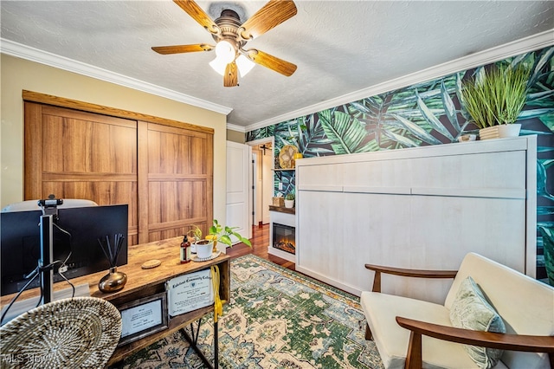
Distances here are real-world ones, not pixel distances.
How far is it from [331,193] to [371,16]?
1783 mm

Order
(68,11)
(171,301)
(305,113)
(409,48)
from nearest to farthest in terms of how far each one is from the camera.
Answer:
(171,301) → (68,11) → (409,48) → (305,113)

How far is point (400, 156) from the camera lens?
2.02 m

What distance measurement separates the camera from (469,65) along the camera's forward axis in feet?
6.38

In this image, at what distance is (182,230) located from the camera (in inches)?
116

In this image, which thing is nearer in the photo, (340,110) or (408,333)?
(408,333)

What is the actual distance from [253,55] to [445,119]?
2.15 m

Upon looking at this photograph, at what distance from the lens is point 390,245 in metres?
2.08

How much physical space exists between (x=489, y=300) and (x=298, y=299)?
162 cm

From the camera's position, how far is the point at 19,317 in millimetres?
521

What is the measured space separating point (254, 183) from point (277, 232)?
7.53ft

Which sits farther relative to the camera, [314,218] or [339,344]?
[314,218]

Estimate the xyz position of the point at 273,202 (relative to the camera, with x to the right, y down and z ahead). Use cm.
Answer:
(-6, 35, 375)

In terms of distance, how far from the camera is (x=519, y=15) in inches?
57.0

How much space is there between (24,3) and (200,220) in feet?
8.65

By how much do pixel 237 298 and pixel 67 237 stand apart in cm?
178

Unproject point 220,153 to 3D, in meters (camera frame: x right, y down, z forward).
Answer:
(-1.00, -0.54, 3.40)

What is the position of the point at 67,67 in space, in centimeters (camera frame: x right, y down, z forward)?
(-225, -126, 207)

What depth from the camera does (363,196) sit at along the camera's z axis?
229 cm

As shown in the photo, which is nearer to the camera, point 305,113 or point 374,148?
point 374,148

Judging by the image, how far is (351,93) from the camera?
108 inches

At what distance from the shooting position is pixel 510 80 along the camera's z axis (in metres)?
1.64

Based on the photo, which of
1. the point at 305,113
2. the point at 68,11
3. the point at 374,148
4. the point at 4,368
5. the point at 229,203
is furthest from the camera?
the point at 229,203
